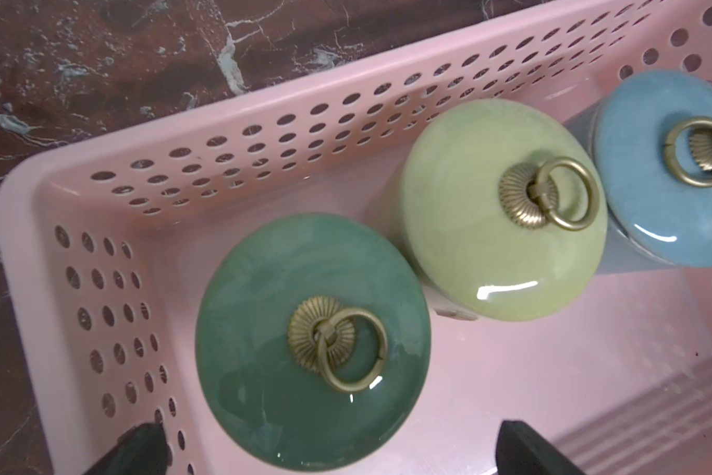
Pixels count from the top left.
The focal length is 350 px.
Which is closer to the gripper's fingertips, the green canister @ x=489, y=208 or the pink basket @ x=635, y=377?
Answer:
the green canister
Going by the photo, to move the green-lidded canister @ x=312, y=323 to where the pink basket @ x=635, y=377 is, would you go right or left?
Answer:
right
Looking at the frame, which way is the green canister @ x=489, y=208 from the green-lidded canister @ x=312, y=323, up or down?
Answer:
up
Quick one: is the green-lidded canister @ x=312, y=323 closer to the lens than the pink basket @ x=635, y=377, or farther?
Answer:
closer
